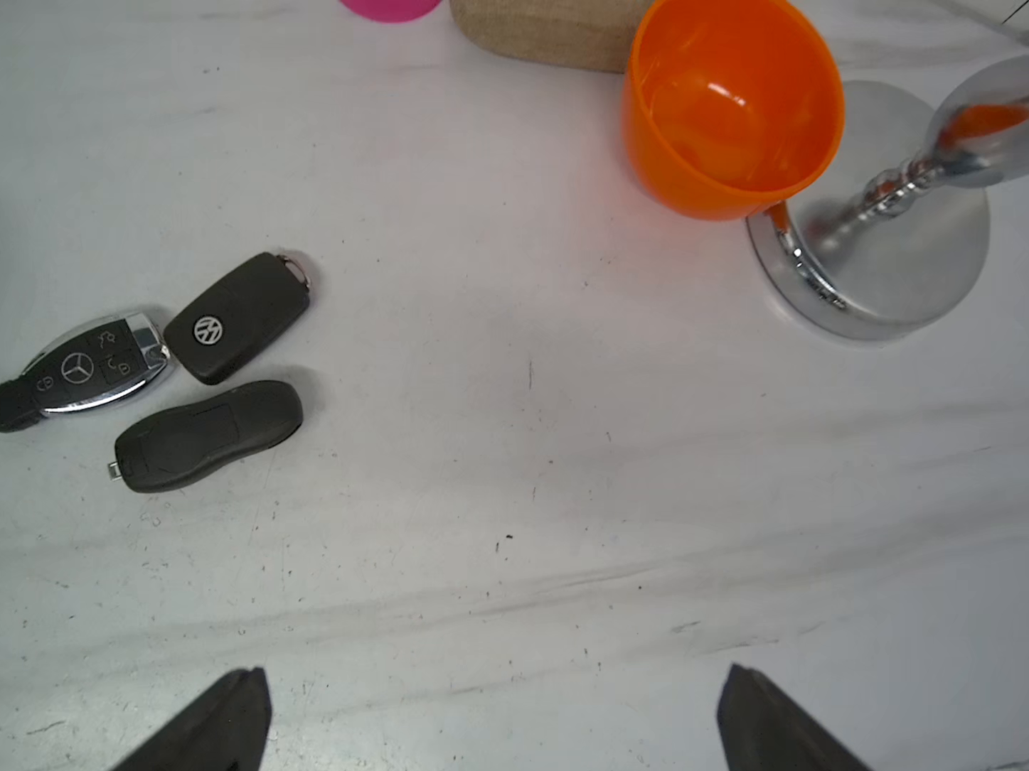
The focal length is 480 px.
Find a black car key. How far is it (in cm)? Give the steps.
Location: (178, 445)
Opposite edges: (193, 403), (215, 469)
Size in the image = √((215 - 193)² + (469 - 403)²) = 70 px
Physical size ≈ 3.3 cm
Distance = focal length · physical size / size in the image = 480 · 3.3 / 70 = 22.6 cm
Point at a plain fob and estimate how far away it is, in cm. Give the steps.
Location: (240, 315)
Opposite edges: (215, 283), (265, 346)
Size in the image = √((265 - 215)² + (346 - 283)²) = 80 px
Physical size ≈ 4.1 cm
Distance = focal length · physical size / size in the image = 480 · 4.1 / 80 = 24.6 cm
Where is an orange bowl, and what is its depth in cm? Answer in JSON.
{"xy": [733, 96], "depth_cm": 28.3}
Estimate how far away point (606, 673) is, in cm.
22.8
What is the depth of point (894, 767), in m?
0.228
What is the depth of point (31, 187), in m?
0.283
